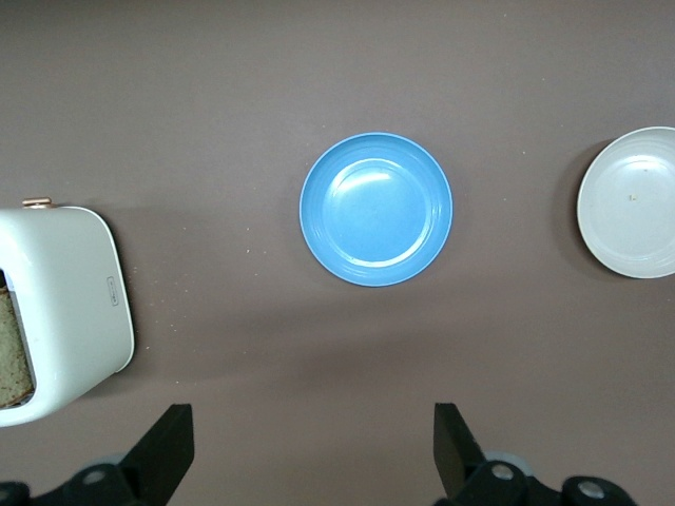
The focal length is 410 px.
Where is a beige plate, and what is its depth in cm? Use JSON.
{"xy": [637, 203], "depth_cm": 54.5}
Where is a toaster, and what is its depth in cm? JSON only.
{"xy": [59, 311], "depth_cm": 42.0}
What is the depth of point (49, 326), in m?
0.41
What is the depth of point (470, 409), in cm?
58.5
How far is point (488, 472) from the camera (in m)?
0.10
